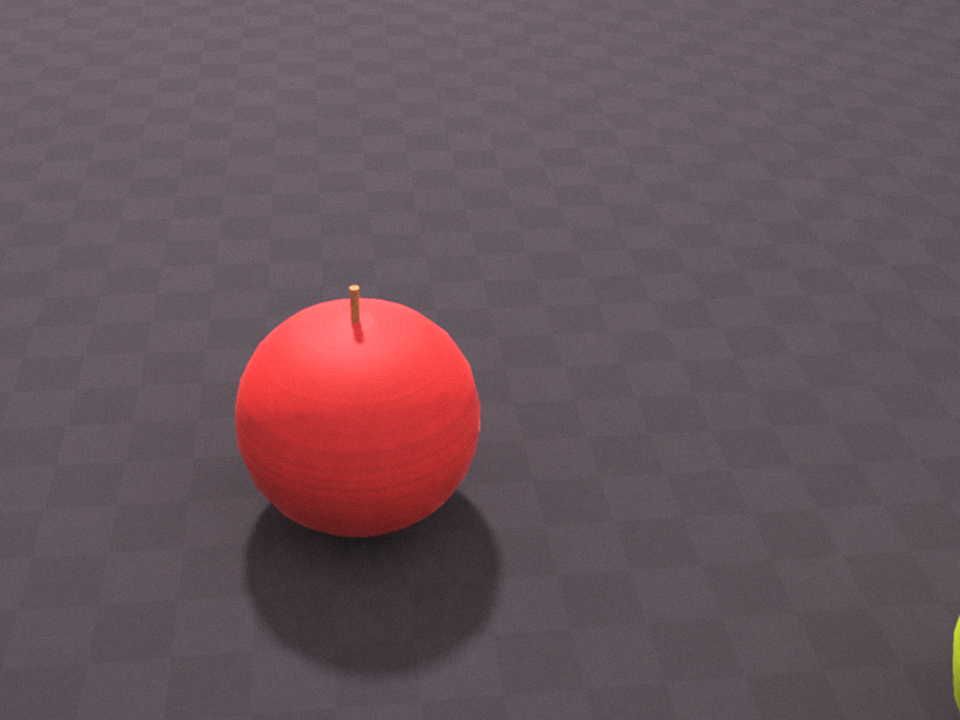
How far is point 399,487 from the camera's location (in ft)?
1.044

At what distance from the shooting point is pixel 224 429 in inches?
15.34

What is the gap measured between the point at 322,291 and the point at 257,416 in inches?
5.84

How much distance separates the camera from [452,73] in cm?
65.9

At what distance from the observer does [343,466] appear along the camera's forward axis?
312 mm

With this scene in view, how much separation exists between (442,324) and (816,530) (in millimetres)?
155

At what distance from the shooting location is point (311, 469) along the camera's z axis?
0.314 metres

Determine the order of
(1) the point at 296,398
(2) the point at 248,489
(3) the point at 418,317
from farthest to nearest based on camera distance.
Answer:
(2) the point at 248,489 > (3) the point at 418,317 > (1) the point at 296,398

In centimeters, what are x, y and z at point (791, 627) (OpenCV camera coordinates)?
(8.2, 7.0, 32.4)

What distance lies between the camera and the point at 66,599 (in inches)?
12.81

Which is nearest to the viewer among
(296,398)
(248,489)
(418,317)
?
(296,398)

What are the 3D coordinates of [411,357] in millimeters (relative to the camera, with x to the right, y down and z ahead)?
(-18, -1, 321)

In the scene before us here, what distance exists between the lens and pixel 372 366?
315mm

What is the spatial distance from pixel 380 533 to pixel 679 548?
85 millimetres

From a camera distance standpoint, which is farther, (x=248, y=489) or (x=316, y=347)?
(x=248, y=489)

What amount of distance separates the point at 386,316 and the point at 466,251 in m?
0.166

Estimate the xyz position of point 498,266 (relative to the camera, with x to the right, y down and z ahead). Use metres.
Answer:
(0.007, -0.037, 0.483)

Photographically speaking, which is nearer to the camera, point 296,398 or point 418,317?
point 296,398

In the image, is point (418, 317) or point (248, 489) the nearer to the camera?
point (418, 317)

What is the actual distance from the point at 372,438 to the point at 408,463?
1.2 centimetres

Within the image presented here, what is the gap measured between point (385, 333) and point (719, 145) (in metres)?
0.313

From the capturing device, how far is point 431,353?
325 mm

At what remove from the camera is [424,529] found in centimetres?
35.2
